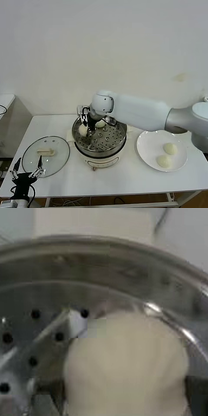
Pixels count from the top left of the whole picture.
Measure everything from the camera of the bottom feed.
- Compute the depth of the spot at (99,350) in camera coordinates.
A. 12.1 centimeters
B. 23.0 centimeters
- B. 23.0 centimeters
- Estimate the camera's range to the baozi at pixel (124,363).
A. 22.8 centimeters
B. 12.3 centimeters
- A. 22.8 centimeters
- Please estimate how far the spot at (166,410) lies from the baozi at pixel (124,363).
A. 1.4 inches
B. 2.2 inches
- A. 1.4 inches
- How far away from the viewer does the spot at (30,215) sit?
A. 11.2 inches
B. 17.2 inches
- B. 17.2 inches
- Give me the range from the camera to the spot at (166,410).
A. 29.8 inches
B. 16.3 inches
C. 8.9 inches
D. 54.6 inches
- C. 8.9 inches
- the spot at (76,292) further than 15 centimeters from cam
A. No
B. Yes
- B. Yes
